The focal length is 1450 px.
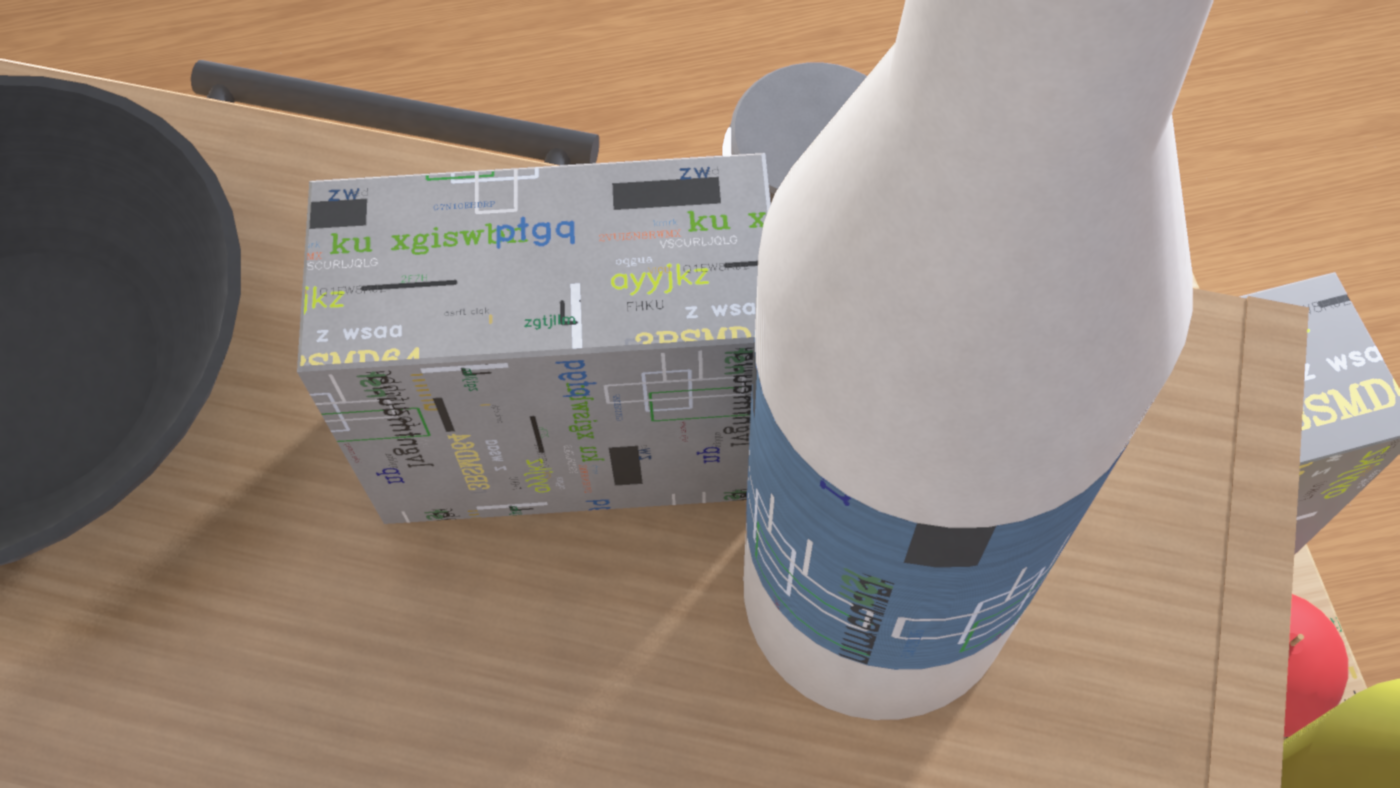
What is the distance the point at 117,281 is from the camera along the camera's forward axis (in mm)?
358

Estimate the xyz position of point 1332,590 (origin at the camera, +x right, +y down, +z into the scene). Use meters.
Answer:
(0.726, 0.226, 1.661)

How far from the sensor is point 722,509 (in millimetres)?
334

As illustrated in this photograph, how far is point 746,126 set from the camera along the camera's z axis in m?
0.67

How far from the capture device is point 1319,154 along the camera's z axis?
192.9 centimetres

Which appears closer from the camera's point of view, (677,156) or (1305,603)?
(1305,603)

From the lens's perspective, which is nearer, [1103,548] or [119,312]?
[1103,548]

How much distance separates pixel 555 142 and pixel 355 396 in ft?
0.60

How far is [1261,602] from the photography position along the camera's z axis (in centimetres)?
32.2

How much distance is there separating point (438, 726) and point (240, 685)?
4.5 cm

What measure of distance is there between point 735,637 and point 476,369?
0.305ft

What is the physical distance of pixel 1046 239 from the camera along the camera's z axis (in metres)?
0.16

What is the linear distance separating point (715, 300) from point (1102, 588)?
120 mm

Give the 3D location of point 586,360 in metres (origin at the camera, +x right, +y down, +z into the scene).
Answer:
(-0.021, -0.006, 0.267)

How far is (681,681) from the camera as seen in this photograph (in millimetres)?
316

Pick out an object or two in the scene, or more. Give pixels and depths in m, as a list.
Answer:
- box (537, 334): 0.265 m

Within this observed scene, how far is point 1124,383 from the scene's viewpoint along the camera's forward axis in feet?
0.60

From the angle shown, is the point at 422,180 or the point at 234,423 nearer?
the point at 422,180
